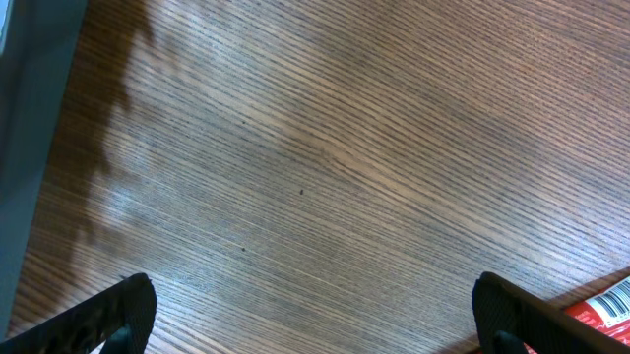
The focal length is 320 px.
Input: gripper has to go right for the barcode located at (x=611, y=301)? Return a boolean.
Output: true
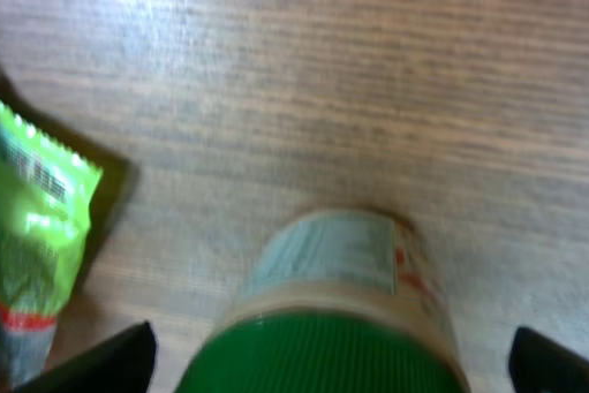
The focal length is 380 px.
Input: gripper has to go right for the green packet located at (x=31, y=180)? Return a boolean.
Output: false
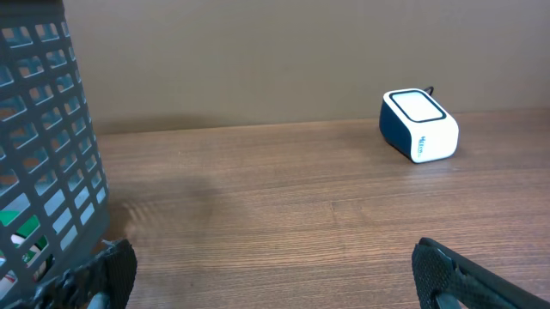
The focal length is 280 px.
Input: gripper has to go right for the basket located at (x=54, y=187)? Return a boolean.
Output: false
